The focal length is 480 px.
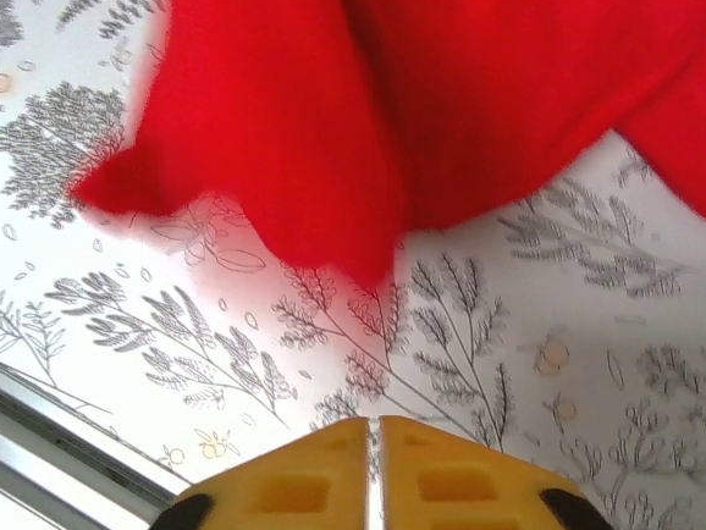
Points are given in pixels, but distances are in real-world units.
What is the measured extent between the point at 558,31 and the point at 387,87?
0.07m

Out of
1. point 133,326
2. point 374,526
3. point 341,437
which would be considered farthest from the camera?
point 133,326

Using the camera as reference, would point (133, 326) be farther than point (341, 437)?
Yes

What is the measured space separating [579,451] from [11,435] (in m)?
0.21

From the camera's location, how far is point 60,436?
7.40 inches

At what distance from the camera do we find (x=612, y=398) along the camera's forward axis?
16.7cm

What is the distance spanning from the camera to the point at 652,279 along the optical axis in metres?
0.17

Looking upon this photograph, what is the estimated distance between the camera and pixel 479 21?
0.17 metres

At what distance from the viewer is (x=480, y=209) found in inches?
7.02

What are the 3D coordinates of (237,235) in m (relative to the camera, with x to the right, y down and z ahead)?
(-0.046, -0.012, 0.190)

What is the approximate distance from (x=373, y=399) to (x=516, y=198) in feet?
0.30

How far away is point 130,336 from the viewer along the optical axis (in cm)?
19.0

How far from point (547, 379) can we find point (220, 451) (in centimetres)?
12.4

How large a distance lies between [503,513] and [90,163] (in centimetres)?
20.6

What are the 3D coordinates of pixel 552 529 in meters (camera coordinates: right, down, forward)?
(0.023, 0.031, 0.055)

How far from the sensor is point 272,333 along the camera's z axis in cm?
18.3

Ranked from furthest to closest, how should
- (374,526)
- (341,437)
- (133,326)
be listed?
(133,326), (374,526), (341,437)

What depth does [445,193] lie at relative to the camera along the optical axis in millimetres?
179

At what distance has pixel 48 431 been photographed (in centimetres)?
18.9

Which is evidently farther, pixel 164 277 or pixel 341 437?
pixel 164 277

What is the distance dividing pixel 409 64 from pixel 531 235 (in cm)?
7.9

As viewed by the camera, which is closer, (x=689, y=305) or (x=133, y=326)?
(x=689, y=305)

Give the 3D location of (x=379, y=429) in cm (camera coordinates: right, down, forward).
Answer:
(0.5, 2.9, 8.5)
